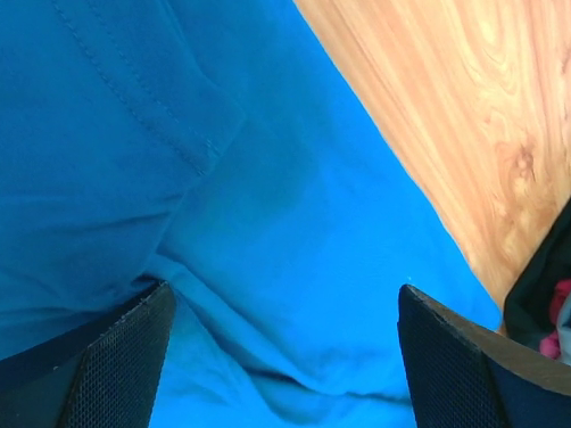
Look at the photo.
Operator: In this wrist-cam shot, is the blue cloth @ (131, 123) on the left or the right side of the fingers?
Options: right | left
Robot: left
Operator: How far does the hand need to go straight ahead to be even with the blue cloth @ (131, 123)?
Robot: 2.0 centimeters
